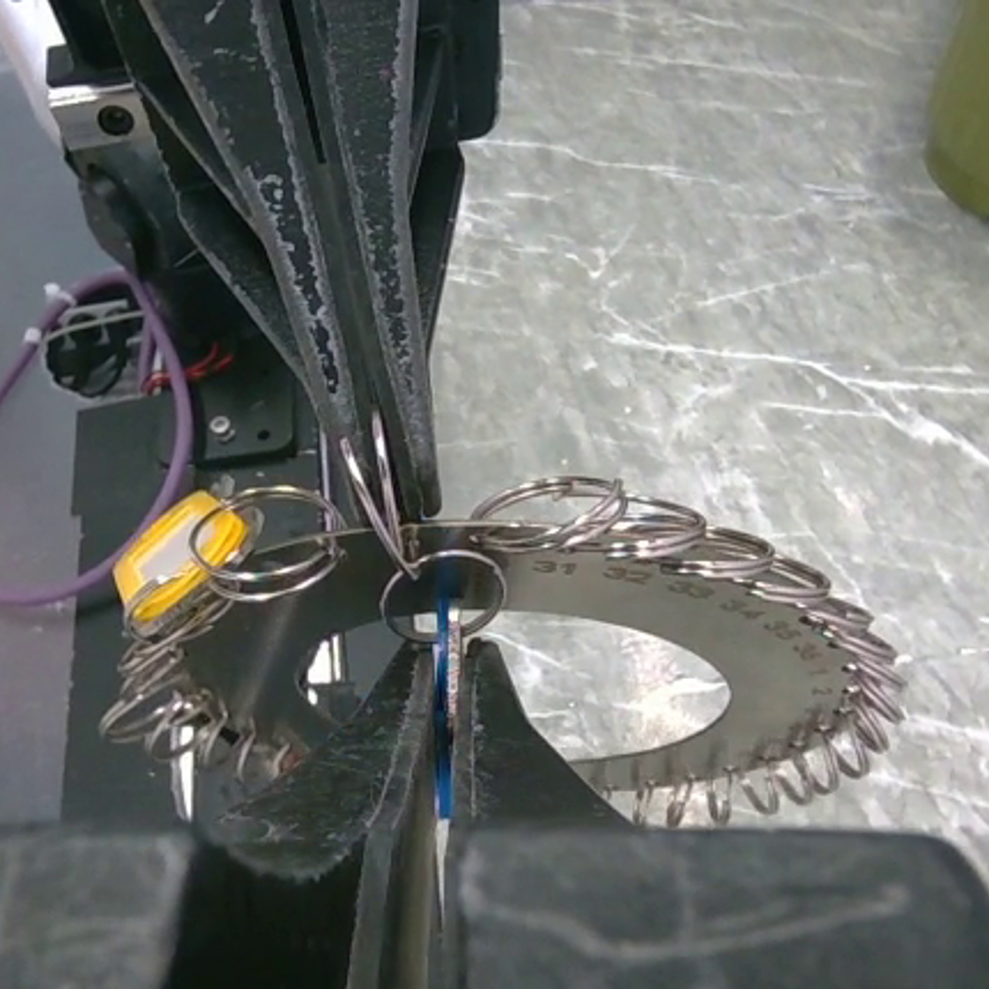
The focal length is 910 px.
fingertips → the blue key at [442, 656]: 1.6 cm
